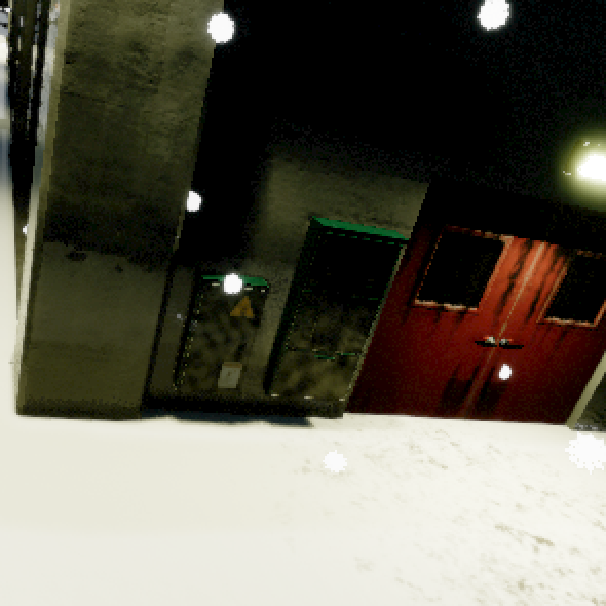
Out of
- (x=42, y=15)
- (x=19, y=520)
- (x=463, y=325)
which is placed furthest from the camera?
(x=42, y=15)

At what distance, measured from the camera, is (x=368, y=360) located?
248 inches

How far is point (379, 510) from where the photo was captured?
509cm

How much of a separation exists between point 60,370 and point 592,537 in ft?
15.1

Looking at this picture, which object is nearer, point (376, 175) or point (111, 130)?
point (111, 130)

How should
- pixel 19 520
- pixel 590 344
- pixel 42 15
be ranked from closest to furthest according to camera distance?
pixel 19 520
pixel 590 344
pixel 42 15

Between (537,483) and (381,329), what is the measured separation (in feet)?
6.79

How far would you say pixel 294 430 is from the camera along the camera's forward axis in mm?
5861

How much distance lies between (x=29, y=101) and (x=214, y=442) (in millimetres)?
7982

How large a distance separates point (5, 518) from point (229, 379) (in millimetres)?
2132

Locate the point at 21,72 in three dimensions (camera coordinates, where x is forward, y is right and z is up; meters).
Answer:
(10.98, -4.73, 3.79)

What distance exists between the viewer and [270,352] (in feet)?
18.7

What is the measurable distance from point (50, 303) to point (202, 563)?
210cm

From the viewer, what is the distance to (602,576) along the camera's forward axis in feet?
17.0

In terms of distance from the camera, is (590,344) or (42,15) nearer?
(590,344)

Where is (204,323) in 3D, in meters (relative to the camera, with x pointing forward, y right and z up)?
(5.11, -0.79, -0.18)

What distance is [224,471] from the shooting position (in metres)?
4.95

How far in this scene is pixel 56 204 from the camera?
4305 millimetres

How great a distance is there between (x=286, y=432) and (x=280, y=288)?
51.5 inches

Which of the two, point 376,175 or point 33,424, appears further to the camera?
point 376,175

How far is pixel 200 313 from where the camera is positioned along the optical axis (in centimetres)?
506

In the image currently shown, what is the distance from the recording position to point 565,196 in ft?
20.3

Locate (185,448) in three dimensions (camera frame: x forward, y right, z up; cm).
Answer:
(507, -94, -117)
